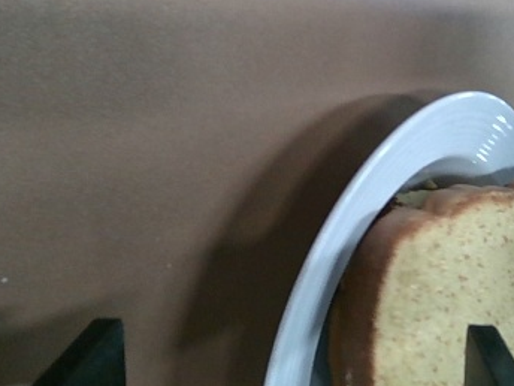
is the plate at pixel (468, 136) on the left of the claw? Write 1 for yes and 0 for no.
0
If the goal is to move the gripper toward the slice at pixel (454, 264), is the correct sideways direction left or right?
right
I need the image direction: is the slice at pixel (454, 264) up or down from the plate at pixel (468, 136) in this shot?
down
